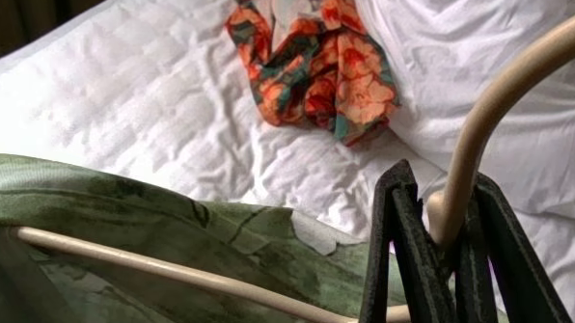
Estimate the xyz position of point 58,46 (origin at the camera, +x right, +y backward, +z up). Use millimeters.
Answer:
(-380, -1148, 191)

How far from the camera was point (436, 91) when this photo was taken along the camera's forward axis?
1039 millimetres

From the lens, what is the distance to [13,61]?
3.655 feet

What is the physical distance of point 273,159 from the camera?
1.070 meters

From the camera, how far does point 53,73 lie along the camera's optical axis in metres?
1.107

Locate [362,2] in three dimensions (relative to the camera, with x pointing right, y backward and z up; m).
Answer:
(0.142, -1.167, 0.293)

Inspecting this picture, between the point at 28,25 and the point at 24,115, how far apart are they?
0.994 m

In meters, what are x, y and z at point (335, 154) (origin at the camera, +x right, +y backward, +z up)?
(0.086, -1.090, 0.011)

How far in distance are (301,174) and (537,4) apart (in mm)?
470

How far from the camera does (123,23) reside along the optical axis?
1.208 m

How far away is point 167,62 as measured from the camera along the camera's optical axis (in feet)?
3.823

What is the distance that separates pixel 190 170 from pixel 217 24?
34.8cm

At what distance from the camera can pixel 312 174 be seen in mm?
1057

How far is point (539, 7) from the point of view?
3.104ft

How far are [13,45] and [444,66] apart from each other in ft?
4.438

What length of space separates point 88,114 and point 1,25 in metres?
0.934

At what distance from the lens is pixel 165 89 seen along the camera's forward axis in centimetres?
112.3

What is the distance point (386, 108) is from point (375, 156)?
102 mm
